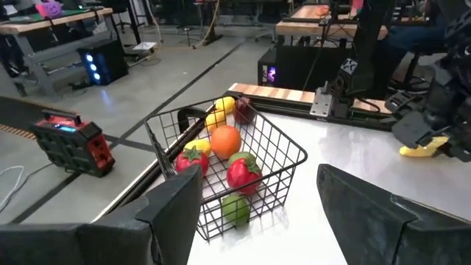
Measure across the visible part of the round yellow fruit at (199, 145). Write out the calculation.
True size ≈ 5.1 cm
Edge pixels: (190, 142), (210, 149)
Apparent size = √((210 - 190)² + (149 - 142)²) = 21 px
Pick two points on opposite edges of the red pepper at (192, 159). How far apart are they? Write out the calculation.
True size ≈ 6.6 cm
Edge pixels: (177, 157), (208, 163)
Apparent size = √((208 - 177)² + (163 - 157)²) = 32 px
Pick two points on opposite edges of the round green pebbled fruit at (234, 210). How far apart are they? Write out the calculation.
True size ≈ 4.7 cm
Edge pixels: (222, 210), (249, 210)
Apparent size = 249 - 222 = 27 px
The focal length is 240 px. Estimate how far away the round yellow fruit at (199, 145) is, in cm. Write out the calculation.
Depth = focal length · true size / apparent size = 240 · 5.1 / 21 = 58.3 cm
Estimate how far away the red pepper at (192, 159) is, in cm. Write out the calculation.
Depth = focal length · true size / apparent size = 240 · 6.6 / 32 = 49.5 cm
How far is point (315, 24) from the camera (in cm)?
180.6
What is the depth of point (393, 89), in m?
2.446
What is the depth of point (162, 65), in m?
3.811
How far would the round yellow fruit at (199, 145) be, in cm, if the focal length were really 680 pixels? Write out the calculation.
Depth = focal length · true size / apparent size = 680 · 5.1 / 21 = 165.1 cm
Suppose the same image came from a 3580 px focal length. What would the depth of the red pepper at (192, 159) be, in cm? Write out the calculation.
Depth = focal length · true size / apparent size = 3580 · 6.6 / 32 = 738.4 cm
